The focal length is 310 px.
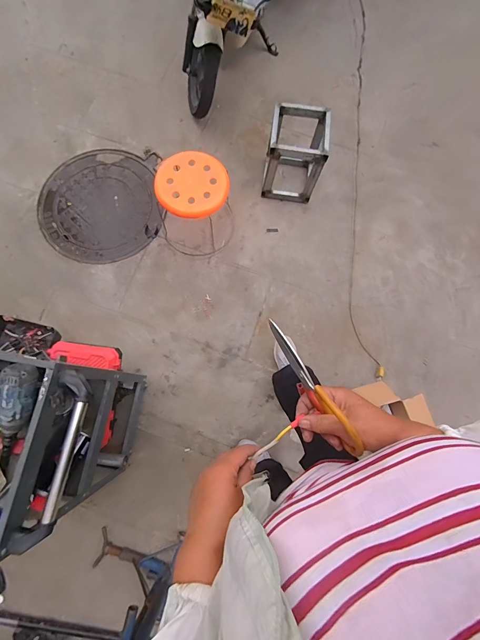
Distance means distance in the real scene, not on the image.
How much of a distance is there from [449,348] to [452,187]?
0.852 m

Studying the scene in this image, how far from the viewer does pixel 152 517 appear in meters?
1.252

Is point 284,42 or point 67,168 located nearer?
point 67,168

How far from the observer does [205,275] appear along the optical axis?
146.6 cm

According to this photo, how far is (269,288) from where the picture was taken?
144.7 cm

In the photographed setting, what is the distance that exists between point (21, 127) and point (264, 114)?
50.88 inches

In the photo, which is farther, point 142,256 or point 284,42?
point 284,42

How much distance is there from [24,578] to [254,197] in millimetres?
1842

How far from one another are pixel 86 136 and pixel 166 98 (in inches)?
18.71

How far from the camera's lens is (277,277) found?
144.1 cm

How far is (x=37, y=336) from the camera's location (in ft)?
4.008

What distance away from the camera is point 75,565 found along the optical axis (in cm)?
122.1

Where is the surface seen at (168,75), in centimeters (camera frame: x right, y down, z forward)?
(-39.3, -133.9, 172.4)

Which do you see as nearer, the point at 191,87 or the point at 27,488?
the point at 27,488

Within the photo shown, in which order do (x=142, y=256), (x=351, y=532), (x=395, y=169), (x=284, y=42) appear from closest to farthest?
(x=351, y=532) < (x=142, y=256) < (x=395, y=169) < (x=284, y=42)

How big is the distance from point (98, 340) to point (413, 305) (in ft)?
4.701

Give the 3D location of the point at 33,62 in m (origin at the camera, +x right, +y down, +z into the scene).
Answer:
(-1.151, -1.435, 1.754)

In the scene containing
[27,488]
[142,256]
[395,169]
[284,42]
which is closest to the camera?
[27,488]

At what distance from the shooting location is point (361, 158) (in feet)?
5.372

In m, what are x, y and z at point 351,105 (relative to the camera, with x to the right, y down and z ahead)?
(0.605, -1.168, 1.711)

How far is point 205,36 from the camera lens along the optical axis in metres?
1.303

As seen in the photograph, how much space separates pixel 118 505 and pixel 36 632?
1.535 feet

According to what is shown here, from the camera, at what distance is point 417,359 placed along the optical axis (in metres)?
1.445
